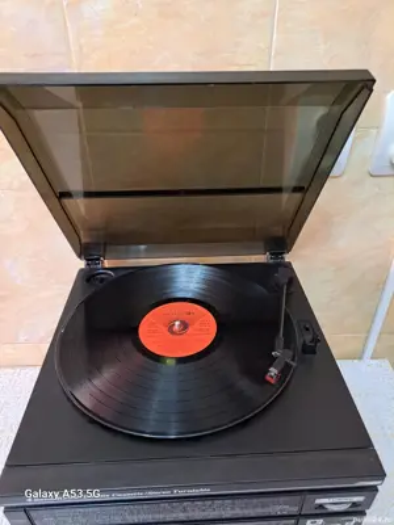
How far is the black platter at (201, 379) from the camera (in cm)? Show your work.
Opposite edges: (57, 368), (292, 369)
Real size ≈ 31.2 cm
Apparent size = √((292 - 57)² + (369 - 368)²) = 235 px
Focal length ≈ 360 px
Depth = focal length · real size / apparent size = 360 · 31.2 / 235 = 47.8 cm
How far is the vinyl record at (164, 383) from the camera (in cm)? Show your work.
Opposite edges: (55, 362), (295, 362)
Real size ≈ 31.8 cm
Apparent size = 295 - 55 = 240 px
Depth = focal length · real size / apparent size = 360 · 31.8 / 240 = 47.7 cm
